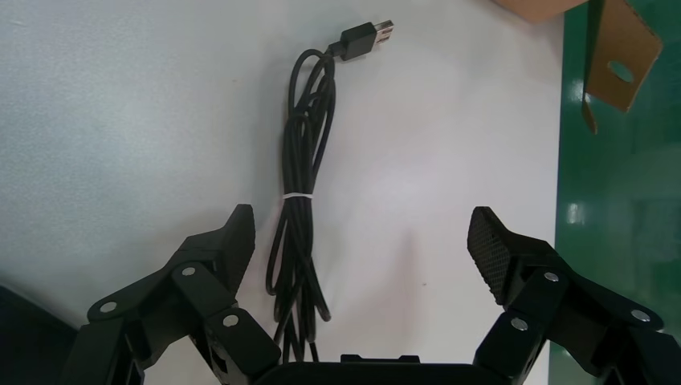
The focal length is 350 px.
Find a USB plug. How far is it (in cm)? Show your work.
Pixel: (369, 38)
Edge pixels: (356, 26), (366, 53)
Apparent span = √((366 - 356)² + (53 - 26)²) = 29 px
True span ≈ 1.6 cm
Depth = focal length · true span / apparent span = 350 · 1.6 / 29 = 19.3 cm
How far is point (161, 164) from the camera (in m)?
0.162
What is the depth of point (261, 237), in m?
0.177
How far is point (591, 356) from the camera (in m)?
0.097
